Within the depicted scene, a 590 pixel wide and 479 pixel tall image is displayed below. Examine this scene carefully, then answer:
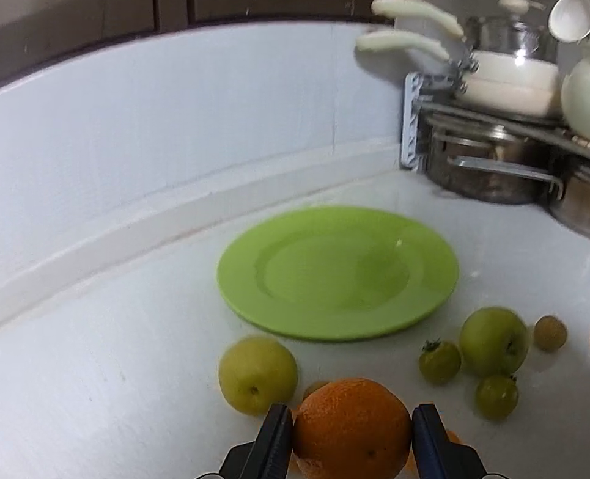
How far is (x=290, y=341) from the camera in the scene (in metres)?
0.277

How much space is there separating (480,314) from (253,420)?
0.537ft

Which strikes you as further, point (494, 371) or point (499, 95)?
point (499, 95)

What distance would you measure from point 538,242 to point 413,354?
0.261 m

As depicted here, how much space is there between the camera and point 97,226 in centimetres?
40.2

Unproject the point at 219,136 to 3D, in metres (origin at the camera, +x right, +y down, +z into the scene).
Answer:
(-0.095, -0.130, 0.454)

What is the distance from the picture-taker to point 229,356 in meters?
0.214

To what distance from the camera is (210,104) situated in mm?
431

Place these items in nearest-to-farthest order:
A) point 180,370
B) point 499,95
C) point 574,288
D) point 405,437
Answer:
point 405,437 < point 180,370 < point 574,288 < point 499,95

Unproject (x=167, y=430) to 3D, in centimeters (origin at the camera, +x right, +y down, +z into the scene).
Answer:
(-8.8, 11.9, 21.4)

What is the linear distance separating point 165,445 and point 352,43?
52.9 centimetres

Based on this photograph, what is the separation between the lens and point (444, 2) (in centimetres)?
51.8

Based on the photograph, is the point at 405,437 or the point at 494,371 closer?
the point at 405,437

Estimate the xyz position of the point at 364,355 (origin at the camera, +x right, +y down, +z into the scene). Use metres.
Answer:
(0.049, 0.083, 0.257)

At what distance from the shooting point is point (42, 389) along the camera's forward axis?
0.253 meters

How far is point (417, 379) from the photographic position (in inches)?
9.13

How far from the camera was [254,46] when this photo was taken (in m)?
0.427

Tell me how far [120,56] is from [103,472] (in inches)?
15.29

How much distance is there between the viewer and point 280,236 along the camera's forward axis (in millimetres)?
401

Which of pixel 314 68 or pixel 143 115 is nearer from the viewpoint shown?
pixel 143 115

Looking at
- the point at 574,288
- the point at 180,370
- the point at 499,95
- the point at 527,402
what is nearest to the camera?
the point at 527,402

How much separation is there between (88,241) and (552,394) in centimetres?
47.2

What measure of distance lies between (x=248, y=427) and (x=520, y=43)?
1.796 ft
